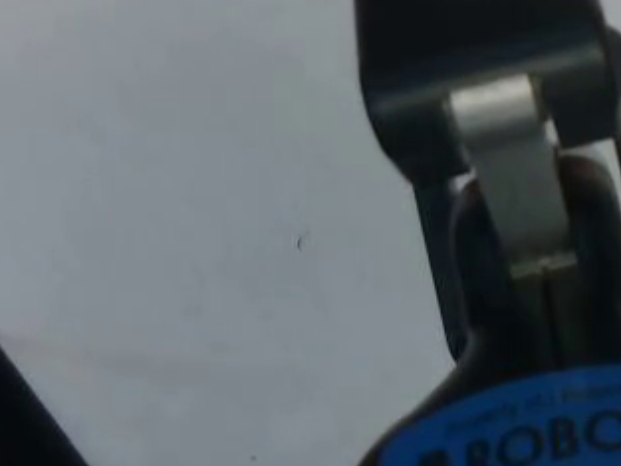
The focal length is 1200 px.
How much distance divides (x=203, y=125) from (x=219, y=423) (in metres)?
0.253

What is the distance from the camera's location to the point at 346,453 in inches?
32.91

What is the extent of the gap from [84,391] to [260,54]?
309 millimetres

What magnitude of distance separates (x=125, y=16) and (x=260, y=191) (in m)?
0.129

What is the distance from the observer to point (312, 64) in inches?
24.61

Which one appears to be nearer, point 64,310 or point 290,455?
point 64,310

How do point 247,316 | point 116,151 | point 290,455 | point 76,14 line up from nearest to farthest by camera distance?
1. point 76,14
2. point 116,151
3. point 247,316
4. point 290,455

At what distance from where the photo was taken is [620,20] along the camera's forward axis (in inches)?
22.96

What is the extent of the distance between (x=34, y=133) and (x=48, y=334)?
165 millimetres

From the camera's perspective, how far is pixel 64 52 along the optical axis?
64.2cm

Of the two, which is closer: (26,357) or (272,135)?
(272,135)

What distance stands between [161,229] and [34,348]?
14.7cm

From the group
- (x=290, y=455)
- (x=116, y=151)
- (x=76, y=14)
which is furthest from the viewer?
(x=290, y=455)

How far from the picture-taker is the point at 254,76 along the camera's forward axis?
0.636 meters

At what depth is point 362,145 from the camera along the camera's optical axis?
65.5 centimetres

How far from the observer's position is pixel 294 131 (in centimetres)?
65.6

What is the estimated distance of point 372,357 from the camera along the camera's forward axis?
770mm

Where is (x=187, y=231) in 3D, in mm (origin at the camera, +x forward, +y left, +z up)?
(716, 72, 1)

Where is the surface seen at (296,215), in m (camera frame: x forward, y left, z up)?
(0.697, 0.008, 0.010)

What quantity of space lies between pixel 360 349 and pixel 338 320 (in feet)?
0.094

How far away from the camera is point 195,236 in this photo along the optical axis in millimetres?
719

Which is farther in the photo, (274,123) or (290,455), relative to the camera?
(290,455)

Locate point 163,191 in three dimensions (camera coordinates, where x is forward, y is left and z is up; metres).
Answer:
(0.698, 0.084, 0.024)
